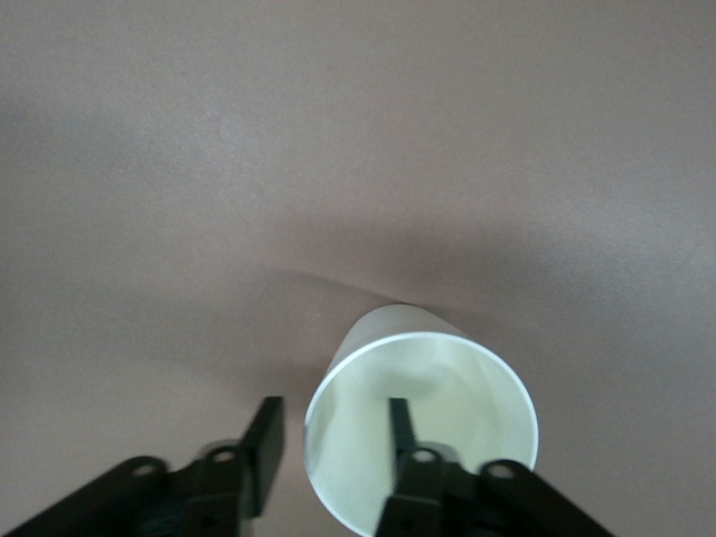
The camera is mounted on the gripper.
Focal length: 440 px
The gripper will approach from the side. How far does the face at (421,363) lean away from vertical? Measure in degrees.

87 degrees

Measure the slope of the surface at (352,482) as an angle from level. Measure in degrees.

86 degrees

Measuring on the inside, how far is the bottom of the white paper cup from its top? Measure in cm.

8 cm

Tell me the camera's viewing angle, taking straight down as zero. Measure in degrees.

9 degrees

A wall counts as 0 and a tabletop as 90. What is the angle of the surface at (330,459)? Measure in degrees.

4 degrees

